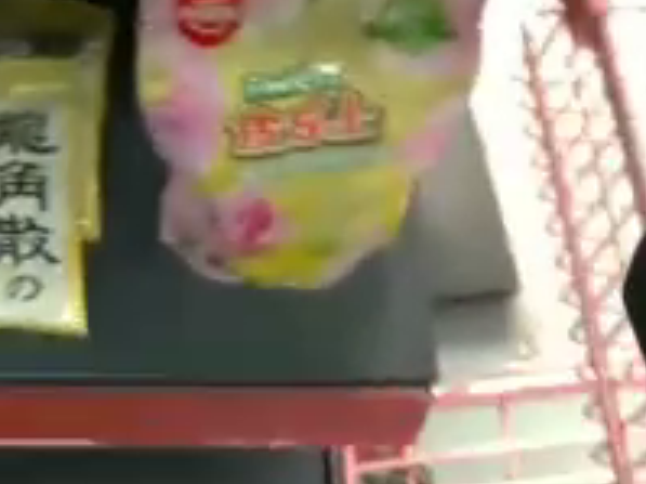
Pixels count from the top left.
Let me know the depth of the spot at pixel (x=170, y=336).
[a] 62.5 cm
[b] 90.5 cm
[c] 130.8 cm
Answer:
a
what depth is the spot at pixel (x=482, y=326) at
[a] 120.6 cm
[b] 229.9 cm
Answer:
a
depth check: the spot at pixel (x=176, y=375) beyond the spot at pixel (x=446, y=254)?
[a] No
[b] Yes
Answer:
a
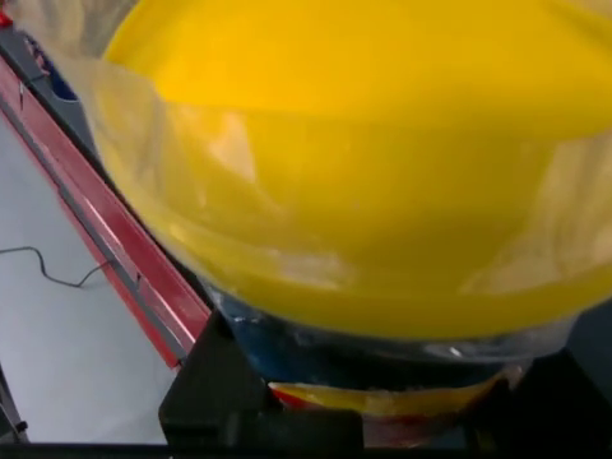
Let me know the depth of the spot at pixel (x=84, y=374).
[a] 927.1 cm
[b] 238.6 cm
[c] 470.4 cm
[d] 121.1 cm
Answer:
d
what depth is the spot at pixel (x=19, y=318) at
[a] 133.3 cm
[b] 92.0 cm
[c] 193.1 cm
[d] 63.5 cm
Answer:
a
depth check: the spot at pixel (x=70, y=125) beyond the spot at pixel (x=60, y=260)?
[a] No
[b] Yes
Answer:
a
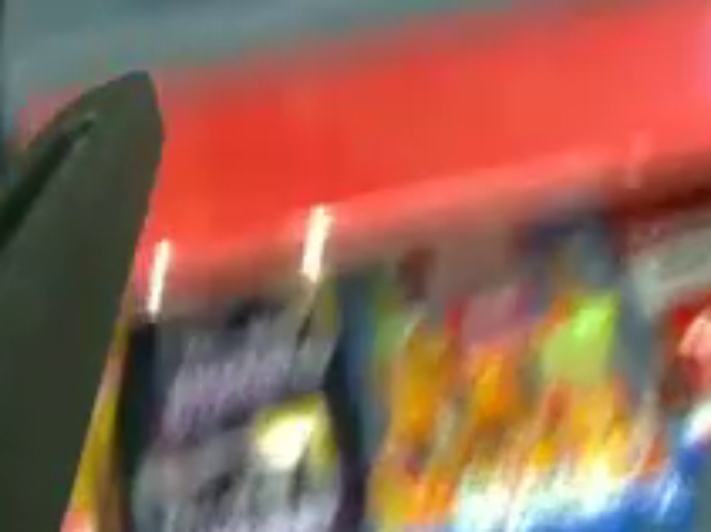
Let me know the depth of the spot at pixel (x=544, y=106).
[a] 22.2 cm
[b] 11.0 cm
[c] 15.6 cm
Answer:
a
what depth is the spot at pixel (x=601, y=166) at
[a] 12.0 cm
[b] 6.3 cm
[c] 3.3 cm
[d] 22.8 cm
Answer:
d
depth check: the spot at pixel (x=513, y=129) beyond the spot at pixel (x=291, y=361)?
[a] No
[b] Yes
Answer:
a
